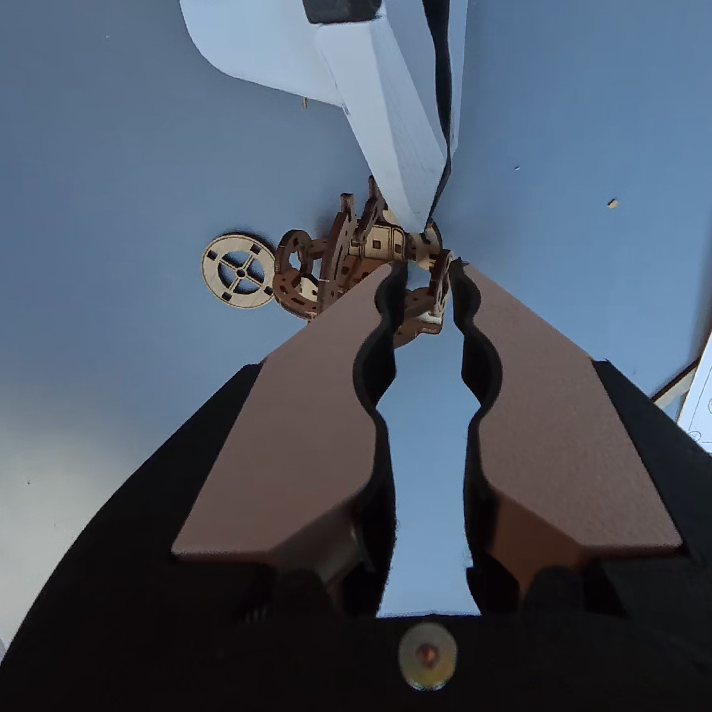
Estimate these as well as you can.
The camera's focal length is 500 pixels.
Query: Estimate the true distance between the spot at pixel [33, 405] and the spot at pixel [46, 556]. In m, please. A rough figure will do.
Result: 0.10
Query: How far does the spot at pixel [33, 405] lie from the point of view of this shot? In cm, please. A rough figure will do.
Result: 25
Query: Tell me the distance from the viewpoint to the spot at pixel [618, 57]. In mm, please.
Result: 137
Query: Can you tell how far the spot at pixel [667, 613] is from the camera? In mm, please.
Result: 55
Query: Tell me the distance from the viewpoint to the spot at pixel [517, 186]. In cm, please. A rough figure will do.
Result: 16
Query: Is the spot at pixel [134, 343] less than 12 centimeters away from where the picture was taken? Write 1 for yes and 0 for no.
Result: 0
